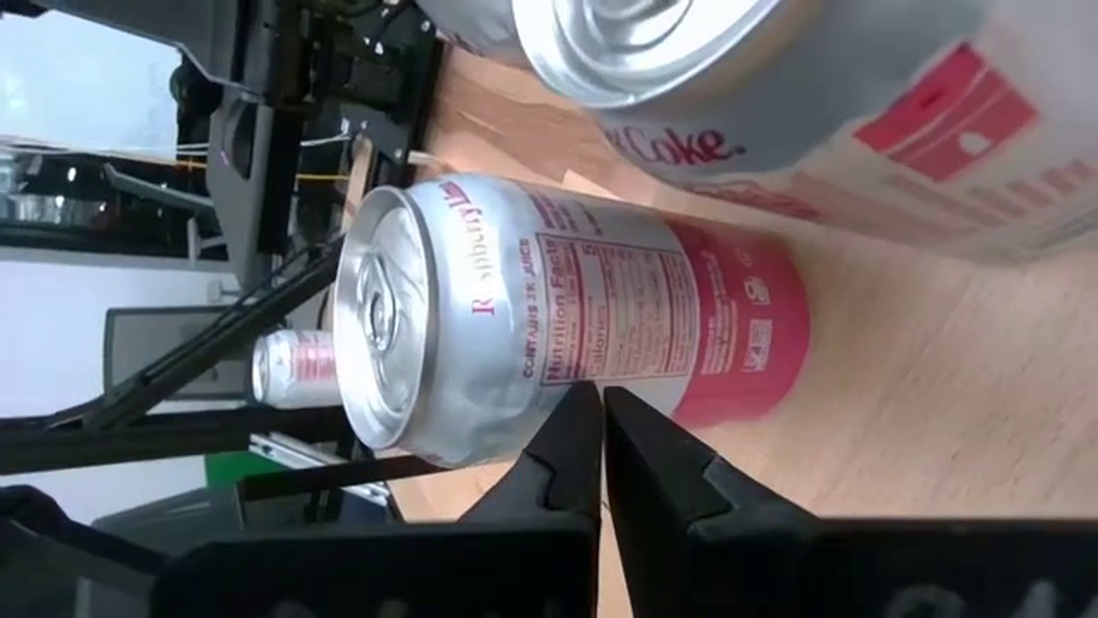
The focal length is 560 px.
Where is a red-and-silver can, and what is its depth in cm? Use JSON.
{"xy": [295, 383], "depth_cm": 44.5}
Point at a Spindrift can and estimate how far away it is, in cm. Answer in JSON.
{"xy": [520, 289], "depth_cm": 11.5}
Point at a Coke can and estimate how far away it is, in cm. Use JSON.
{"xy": [870, 117], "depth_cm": 5.5}
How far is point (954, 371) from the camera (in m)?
0.138
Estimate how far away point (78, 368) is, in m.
2.602
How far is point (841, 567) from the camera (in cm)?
3.5
